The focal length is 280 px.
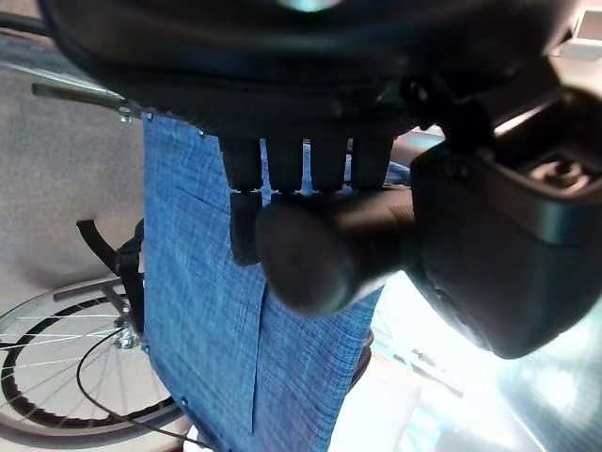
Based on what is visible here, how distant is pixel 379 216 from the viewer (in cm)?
9.1

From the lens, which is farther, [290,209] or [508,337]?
[290,209]

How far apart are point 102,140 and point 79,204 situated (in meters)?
0.161

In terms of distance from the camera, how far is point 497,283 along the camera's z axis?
6.1cm

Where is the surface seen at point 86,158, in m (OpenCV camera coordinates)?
(-0.530, -0.178, 0.658)

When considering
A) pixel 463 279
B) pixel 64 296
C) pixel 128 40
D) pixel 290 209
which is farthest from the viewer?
pixel 64 296

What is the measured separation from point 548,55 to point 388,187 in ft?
0.213

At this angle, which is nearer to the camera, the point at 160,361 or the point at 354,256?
the point at 354,256

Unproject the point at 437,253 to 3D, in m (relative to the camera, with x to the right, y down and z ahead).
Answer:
(0.032, 0.005, 0.075)

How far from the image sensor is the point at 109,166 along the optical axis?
0.703 m

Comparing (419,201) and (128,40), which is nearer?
(128,40)

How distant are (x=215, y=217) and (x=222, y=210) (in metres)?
0.017

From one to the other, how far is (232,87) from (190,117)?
0.017m

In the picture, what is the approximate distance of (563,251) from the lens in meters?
0.048

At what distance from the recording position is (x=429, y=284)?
0.086 metres

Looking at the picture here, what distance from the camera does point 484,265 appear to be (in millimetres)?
62

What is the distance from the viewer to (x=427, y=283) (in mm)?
87

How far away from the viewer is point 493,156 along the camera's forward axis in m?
0.056

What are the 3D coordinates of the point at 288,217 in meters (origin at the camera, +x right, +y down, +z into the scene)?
(-0.009, -0.006, 0.092)

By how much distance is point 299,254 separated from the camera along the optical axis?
0.091 meters

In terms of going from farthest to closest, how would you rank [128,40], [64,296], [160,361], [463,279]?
[64,296] → [160,361] → [463,279] → [128,40]

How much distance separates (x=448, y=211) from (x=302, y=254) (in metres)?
0.044
